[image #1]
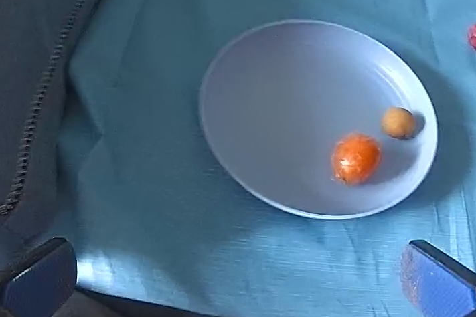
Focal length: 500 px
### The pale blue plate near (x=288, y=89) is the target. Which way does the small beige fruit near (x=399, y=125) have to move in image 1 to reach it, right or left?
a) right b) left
b) left

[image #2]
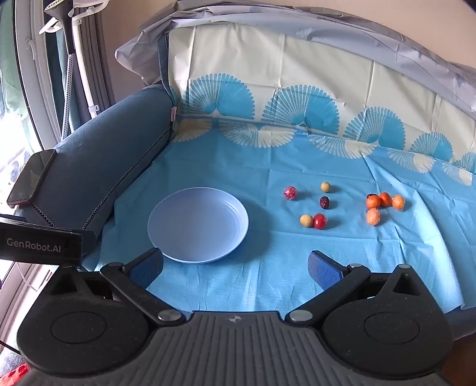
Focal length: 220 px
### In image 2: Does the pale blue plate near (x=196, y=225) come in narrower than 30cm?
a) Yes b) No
a) Yes

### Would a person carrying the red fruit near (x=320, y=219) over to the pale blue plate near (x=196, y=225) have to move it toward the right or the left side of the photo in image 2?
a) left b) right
a) left

